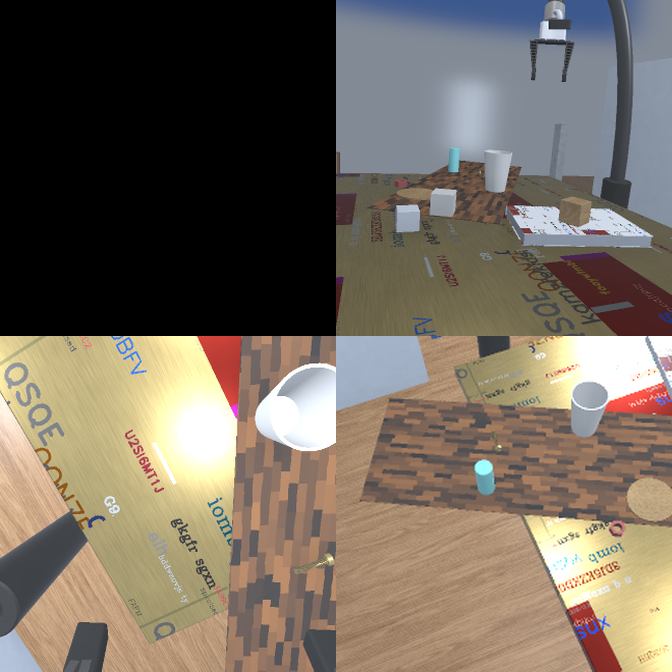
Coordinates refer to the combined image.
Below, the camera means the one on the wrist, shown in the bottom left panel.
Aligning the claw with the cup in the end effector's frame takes 13.7 cm right and 2.9 cm up.
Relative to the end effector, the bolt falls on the right.
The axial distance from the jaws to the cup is 29.0 cm.
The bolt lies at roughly 41.5 cm from the camera.
